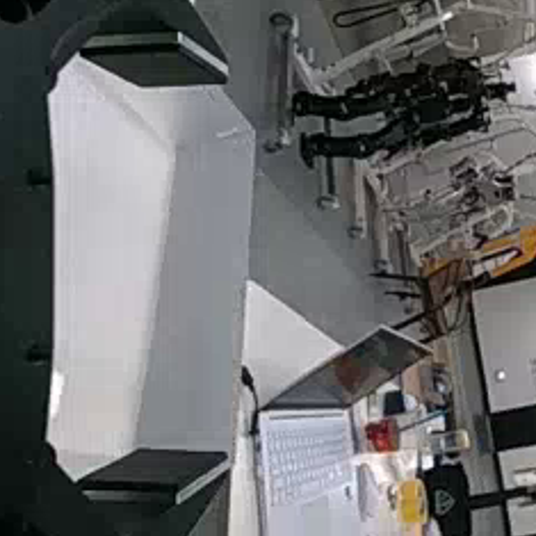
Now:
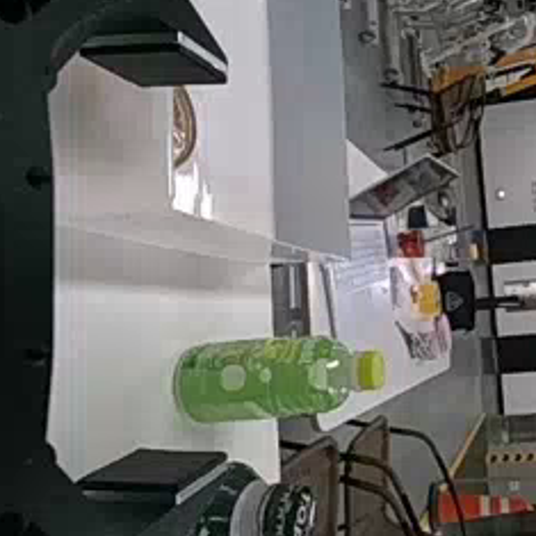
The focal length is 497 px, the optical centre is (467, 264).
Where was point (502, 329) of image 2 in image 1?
[517, 529]
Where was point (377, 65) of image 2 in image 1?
[367, 257]
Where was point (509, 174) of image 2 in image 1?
[507, 354]
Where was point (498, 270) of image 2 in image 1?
[505, 458]
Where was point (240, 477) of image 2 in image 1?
out of view
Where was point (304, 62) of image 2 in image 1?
[208, 219]
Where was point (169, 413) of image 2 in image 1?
out of view
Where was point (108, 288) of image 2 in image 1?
out of view
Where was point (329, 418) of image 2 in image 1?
out of view
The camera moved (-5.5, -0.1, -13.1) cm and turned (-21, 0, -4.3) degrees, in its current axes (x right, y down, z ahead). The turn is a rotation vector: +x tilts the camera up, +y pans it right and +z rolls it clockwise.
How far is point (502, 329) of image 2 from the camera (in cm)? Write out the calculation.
In image 1: (517, 529)
Lens distortion: small
Without the rotation = (517, 529) rotated by (21, 0, 4.3) degrees = (500, 328)
Disparity in x = 500 - 502 = -2 px, too small to triangulate
Estimated depth ≈ 780.7 cm
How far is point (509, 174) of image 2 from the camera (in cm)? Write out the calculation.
In image 1: (507, 354)
Lens distortion: small
Without the rotation = (507, 354) rotated by (21, 0, 4.3) degrees = (507, 173)
Disparity in x = 507 - 509 = -2 px, too small to triangulate
Estimated depth ≈ 774.3 cm
